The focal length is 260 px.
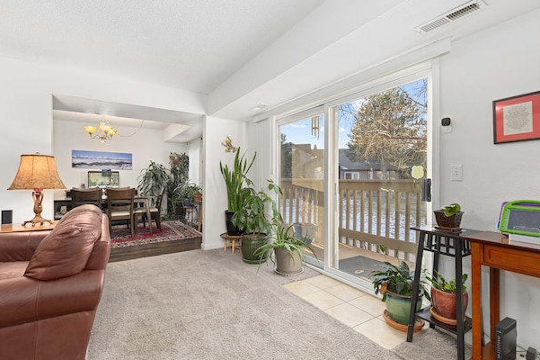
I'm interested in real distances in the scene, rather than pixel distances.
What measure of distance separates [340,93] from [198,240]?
11.6ft

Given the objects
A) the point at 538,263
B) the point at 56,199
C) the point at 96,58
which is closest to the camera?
the point at 538,263

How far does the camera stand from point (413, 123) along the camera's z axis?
93.4 inches

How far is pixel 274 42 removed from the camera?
269 centimetres

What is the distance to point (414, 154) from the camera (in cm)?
234

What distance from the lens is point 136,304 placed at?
2.37 metres

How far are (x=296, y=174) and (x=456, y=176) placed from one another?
211cm

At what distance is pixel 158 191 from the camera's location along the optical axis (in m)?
7.05

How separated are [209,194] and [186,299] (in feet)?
6.96

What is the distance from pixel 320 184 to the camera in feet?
11.0

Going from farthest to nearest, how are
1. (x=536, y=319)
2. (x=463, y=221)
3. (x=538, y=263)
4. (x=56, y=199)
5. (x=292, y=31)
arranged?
(x=56, y=199) → (x=292, y=31) → (x=463, y=221) → (x=536, y=319) → (x=538, y=263)

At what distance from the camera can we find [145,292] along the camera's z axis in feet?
8.58

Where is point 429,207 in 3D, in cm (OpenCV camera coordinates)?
(131, 23, 218)

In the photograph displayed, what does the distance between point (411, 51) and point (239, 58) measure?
5.93ft

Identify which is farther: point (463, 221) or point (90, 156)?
point (90, 156)

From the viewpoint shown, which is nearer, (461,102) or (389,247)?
(461,102)

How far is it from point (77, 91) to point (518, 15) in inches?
174

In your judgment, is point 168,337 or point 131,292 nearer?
point 168,337

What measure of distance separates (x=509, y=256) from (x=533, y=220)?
0.24 m

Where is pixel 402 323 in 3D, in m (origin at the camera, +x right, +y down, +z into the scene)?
(0.99, 1.08, 1.99)

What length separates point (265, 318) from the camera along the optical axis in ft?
7.04

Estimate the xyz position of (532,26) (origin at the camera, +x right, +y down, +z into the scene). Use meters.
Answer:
(1.59, -0.93, 1.61)

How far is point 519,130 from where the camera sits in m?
1.64
